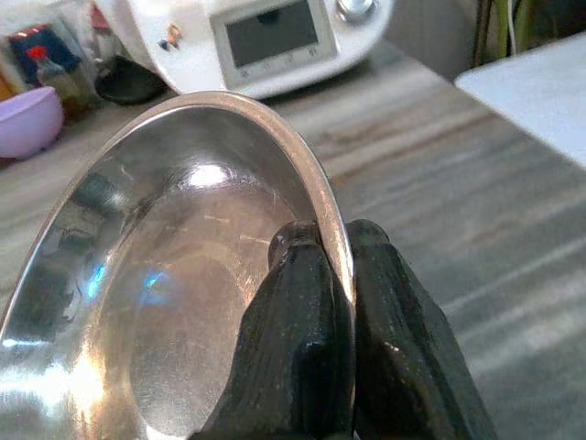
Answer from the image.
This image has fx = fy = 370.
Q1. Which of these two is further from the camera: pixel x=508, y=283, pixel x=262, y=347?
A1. pixel x=508, y=283

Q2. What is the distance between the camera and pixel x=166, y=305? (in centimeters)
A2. approx. 15.3 cm

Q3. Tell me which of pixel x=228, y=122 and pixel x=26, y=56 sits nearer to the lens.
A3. pixel x=228, y=122

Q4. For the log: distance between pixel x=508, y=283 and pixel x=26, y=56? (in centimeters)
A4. approx. 67.2 cm

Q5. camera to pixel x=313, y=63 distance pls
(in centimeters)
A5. approx. 35.7 cm

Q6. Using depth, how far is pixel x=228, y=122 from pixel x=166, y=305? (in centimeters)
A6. approx. 8.0 cm

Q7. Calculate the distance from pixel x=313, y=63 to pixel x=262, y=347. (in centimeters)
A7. approx. 34.1 cm

